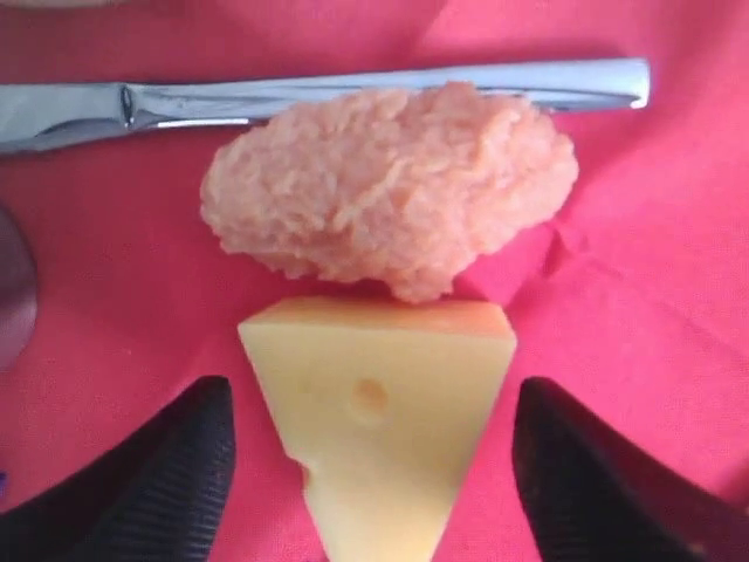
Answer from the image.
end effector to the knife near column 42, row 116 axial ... 38 millimeters.
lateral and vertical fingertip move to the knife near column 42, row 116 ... Left by 77 millimeters / up by 57 millimeters.
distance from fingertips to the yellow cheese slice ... 17 millimeters.
